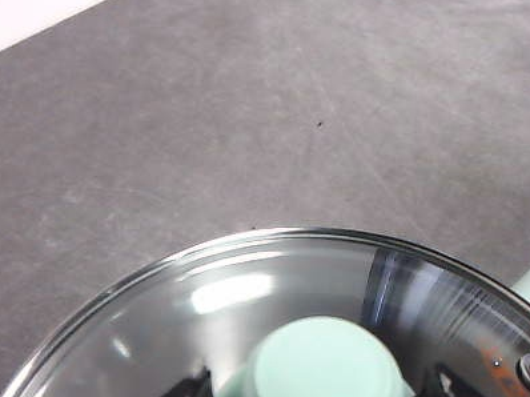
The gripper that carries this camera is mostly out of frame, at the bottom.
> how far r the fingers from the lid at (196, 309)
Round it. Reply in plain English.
About 6 cm straight-line.
